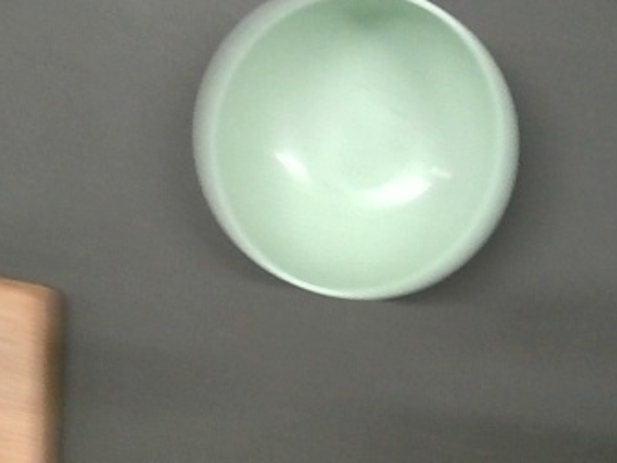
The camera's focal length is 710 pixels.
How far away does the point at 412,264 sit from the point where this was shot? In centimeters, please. 32.7
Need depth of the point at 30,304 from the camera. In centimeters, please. 39.6
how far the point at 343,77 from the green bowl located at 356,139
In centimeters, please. 3.1
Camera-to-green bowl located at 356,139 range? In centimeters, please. 35.9
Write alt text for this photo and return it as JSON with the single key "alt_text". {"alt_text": "A glossy pale green bowl seen from above on a dark grey surface, with the corner of a light brown object at the lower left."}
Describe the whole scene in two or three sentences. An empty, pale green bowl sits on a plain dark grey surface, seen from above, with bright reflections on its shiny inside. The blurry corner of a light brown object that looks like wood shows at the lower left. The rest of the surface is mostly bare.
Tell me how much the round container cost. Can't tell the price from the photo.
